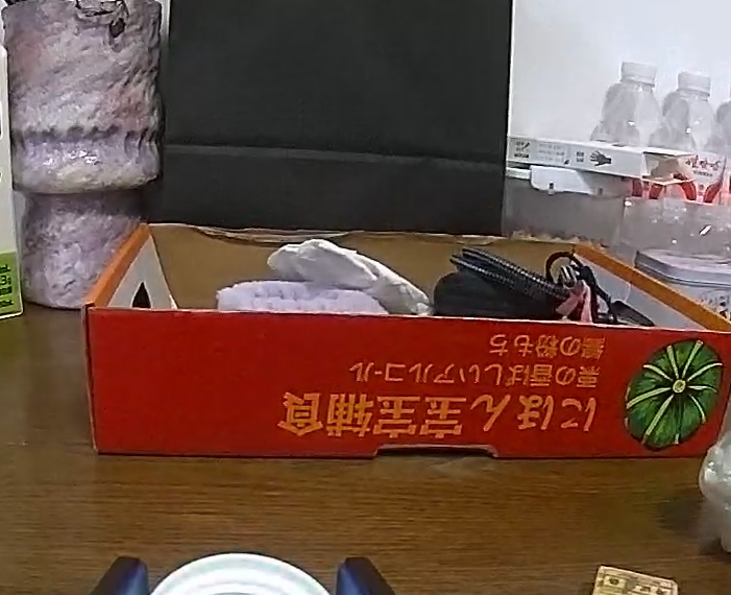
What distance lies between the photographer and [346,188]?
22.50 inches

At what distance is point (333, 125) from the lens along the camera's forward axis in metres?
0.563

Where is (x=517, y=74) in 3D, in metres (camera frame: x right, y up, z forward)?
(0.142, 0.203, 0.683)

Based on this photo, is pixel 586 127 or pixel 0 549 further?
pixel 586 127

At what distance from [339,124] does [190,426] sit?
0.972 ft

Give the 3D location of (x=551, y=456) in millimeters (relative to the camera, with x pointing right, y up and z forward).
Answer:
(93, -76, 373)

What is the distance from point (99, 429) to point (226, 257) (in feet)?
0.763

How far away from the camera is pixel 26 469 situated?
0.319 metres

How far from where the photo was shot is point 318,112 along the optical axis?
0.559 m

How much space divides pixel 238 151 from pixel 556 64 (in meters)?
0.318

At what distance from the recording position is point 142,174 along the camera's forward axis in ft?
1.823

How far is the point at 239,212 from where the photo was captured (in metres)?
0.566

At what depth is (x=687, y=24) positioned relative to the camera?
687 millimetres

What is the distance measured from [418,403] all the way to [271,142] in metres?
0.278

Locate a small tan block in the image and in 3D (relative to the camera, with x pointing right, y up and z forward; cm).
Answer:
[632,593], at (9.6, -9.9, 24.7)

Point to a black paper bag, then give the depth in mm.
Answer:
[338, 55], 552 mm

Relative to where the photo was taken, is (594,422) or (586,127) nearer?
(594,422)

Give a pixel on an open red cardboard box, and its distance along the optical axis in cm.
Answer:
(406,400), 35.1 cm

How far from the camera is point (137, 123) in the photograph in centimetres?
54.9

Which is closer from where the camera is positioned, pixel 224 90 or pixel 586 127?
pixel 224 90
